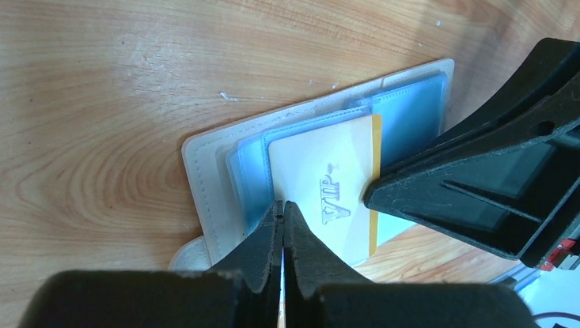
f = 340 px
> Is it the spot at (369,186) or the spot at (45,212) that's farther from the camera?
The spot at (369,186).
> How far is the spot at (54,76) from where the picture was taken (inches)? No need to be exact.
3 inches.
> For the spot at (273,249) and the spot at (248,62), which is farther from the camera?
The spot at (248,62).
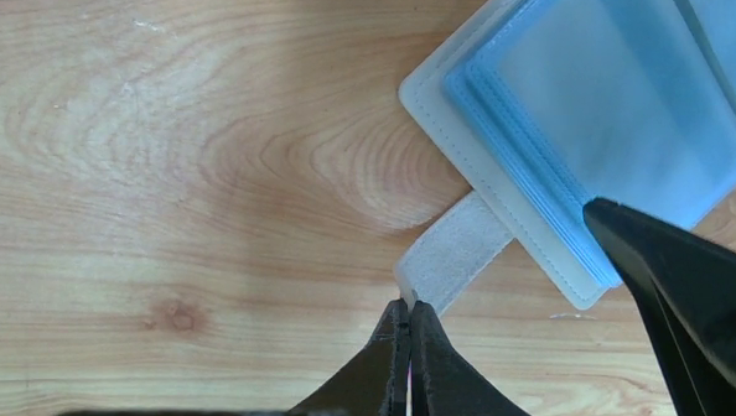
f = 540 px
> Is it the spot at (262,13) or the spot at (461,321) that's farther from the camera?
The spot at (461,321).
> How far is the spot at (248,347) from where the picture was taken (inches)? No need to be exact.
7 inches.
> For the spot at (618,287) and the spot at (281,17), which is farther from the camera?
The spot at (618,287).
